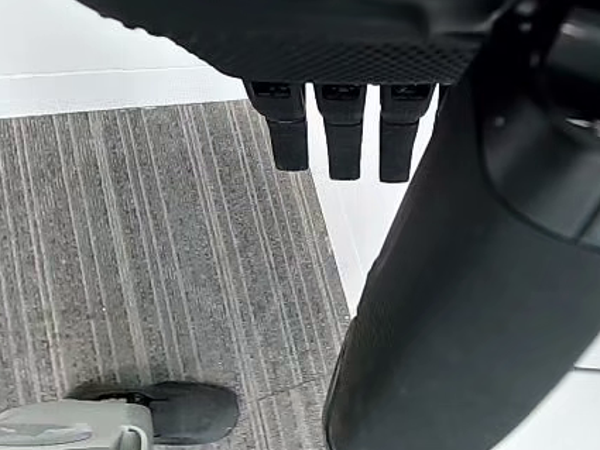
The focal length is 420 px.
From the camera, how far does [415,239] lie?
0.05 meters

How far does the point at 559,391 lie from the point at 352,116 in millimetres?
230

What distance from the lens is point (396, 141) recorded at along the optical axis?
0.15 meters

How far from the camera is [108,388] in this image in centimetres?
55.3

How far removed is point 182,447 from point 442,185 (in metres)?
0.60

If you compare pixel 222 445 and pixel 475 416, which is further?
pixel 222 445

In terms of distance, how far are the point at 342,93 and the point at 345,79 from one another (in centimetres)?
3.8

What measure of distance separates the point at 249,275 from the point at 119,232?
0.574 feet

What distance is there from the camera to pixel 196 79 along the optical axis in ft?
1.95

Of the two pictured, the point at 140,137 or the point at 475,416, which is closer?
the point at 475,416

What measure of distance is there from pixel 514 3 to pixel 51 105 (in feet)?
2.16

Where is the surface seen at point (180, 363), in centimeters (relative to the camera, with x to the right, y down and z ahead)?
(-14.8, 17.5, 57.2)

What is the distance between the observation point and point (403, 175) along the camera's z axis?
0.17m

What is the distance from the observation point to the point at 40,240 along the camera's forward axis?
0.58m

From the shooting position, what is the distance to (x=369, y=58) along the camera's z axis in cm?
7.3

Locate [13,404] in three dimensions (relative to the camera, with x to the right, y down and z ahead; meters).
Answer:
(-0.320, 0.202, 0.538)

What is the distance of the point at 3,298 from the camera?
559 millimetres

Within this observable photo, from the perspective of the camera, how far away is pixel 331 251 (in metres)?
0.64

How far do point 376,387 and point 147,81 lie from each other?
0.60 metres

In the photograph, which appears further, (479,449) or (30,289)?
(30,289)

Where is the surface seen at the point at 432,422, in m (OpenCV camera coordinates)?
(0.020, 0.030, 0.062)
